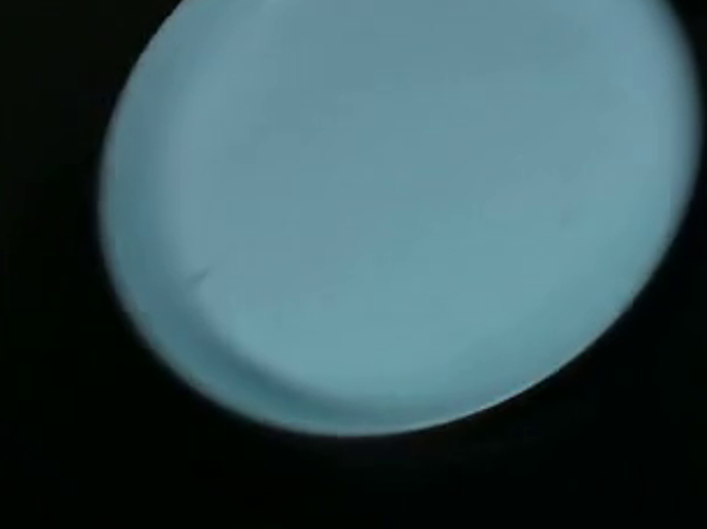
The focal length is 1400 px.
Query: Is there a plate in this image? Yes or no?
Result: Yes.
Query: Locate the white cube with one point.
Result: I can't find the white cube in this picture.
